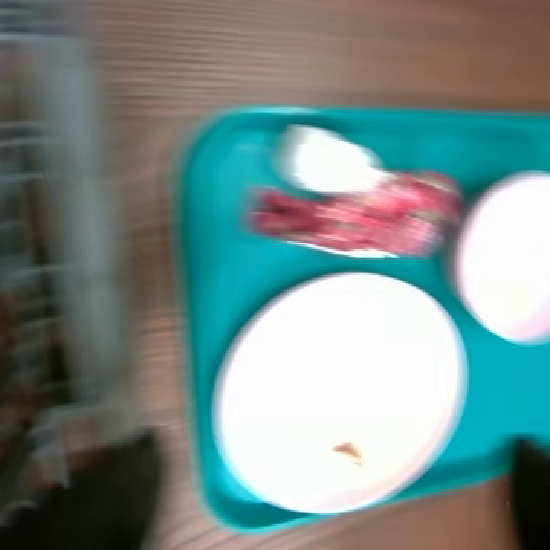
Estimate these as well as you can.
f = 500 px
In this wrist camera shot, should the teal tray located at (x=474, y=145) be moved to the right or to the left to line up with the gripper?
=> Left
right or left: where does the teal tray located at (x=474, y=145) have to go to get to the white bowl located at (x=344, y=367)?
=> Left
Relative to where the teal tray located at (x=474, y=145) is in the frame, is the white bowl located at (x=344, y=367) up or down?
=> Down
